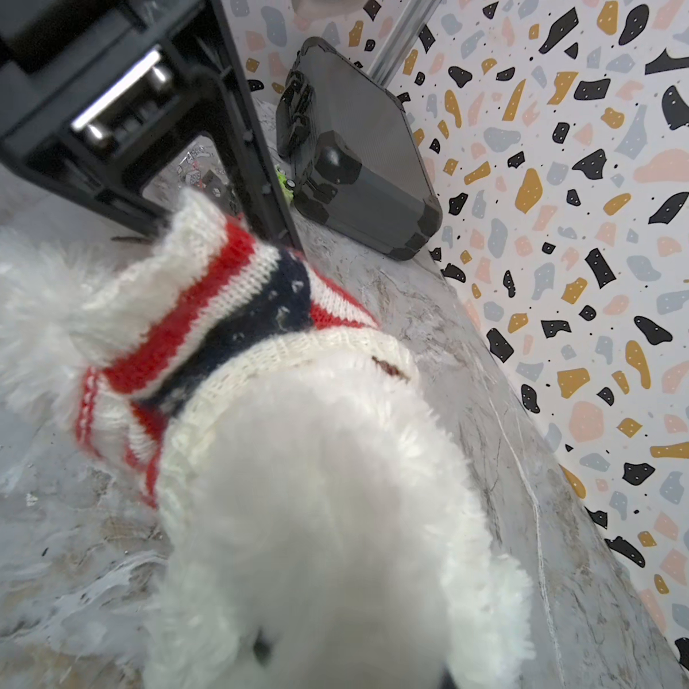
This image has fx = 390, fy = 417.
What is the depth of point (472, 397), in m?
0.558
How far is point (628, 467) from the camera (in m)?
0.586
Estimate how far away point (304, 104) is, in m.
0.554
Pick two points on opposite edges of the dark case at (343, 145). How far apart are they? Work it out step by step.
True size ~ 35.4 cm
Opposite edges: (304, 42), (385, 253)
Apparent size = sqrt((385 - 304)**2 + (253 - 42)**2) = 226 px
